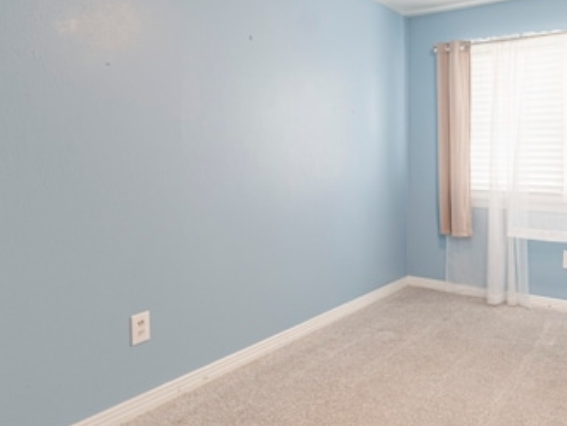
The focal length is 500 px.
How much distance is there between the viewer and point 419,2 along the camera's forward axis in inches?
145

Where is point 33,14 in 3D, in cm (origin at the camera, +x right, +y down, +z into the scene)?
(-90, -74, 191)

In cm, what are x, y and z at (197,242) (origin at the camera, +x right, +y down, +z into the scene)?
(-40, 13, 256)

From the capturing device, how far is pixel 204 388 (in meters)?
2.60

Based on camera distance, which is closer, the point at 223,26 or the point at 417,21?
the point at 223,26

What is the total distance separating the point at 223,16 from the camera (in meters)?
2.57

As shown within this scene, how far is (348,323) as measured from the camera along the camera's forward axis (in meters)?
3.42

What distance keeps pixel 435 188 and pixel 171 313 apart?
8.05ft

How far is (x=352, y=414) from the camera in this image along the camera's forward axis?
2.25m

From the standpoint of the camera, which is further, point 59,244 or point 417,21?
point 417,21

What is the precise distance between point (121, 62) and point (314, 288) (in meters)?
1.83

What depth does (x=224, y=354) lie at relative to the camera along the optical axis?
276 cm

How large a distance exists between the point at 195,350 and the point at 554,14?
127 inches

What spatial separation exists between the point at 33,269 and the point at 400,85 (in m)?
3.05

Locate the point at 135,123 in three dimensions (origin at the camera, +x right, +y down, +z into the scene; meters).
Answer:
(-0.63, -0.40, 2.25)

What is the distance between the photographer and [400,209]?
413 cm

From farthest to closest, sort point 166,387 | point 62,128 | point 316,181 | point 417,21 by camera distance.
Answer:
1. point 417,21
2. point 316,181
3. point 166,387
4. point 62,128

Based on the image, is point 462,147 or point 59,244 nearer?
point 59,244

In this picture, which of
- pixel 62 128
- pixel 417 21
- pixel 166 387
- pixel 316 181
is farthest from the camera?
pixel 417 21

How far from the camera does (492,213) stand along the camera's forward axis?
361 centimetres

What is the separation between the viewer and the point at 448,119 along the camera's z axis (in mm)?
3803

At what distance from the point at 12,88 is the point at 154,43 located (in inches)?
25.0

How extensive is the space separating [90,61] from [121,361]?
1259 millimetres
